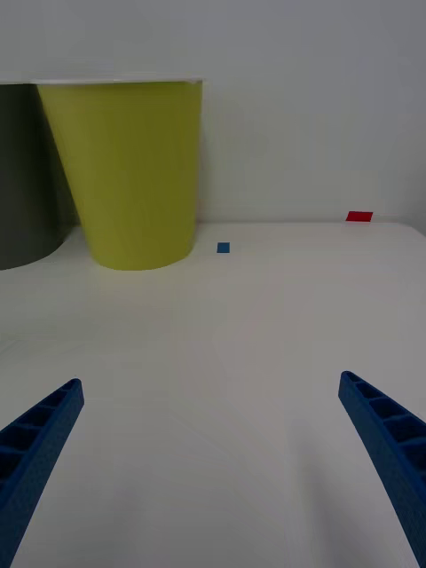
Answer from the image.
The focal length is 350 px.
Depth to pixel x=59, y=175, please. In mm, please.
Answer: 560 millimetres, roughly.
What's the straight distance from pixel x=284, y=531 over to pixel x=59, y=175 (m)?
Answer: Approximately 0.562 metres.
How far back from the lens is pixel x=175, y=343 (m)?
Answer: Its depth is about 0.349 metres.
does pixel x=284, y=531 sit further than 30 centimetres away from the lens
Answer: No
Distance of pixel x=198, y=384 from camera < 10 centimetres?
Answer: No
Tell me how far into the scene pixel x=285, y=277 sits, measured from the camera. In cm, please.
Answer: It's 45.0 centimetres away.
